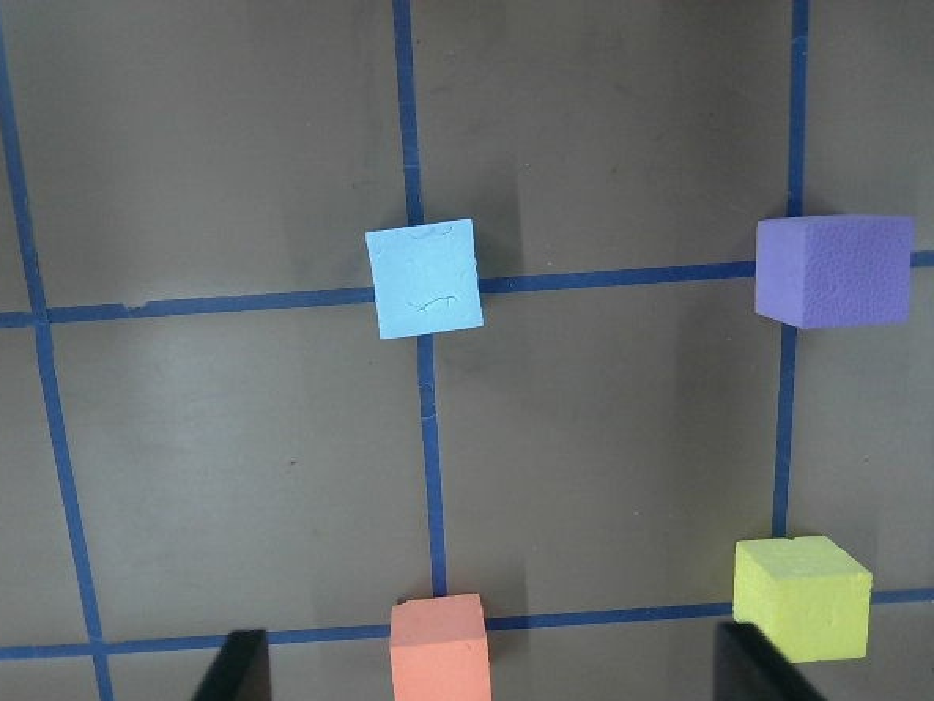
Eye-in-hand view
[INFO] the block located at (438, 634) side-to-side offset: left: 0.01m
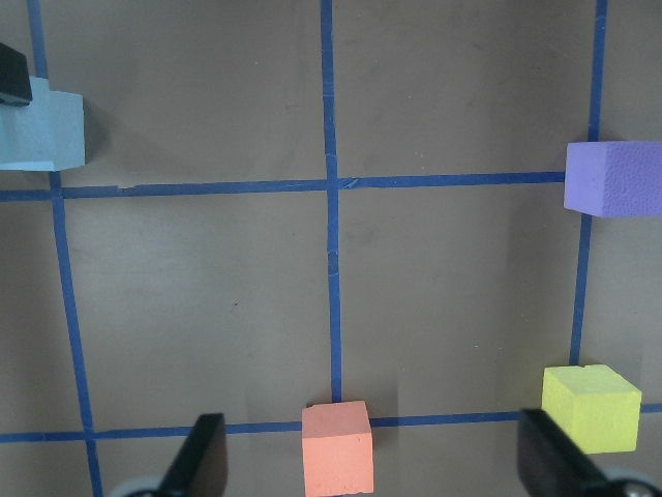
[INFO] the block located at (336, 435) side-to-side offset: left: 0.01m
